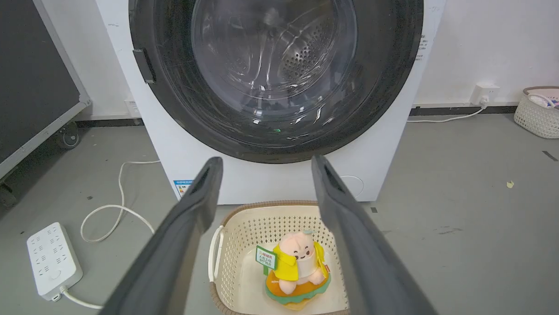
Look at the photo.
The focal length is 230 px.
Depth-wise, the surface at (33, 196) or the surface at (333, 286): which comes first?
the surface at (333, 286)
Taking depth into account, what's the distance between the surface at (32, 292) and the surface at (26, 291)?
2.3 cm
depth of the surface at (349, 152)
56.3 cm
What depth does the camera see the surface at (26, 291) at?
52.8 cm
How far is the surface at (333, 286) away from the surface at (349, 152)?
31.2 cm
Work out how far the surface at (290, 45) is from the camera's viewpoint.
44.1 cm
The surface at (395, 27) further away than the surface at (32, 292)? True or false?
false
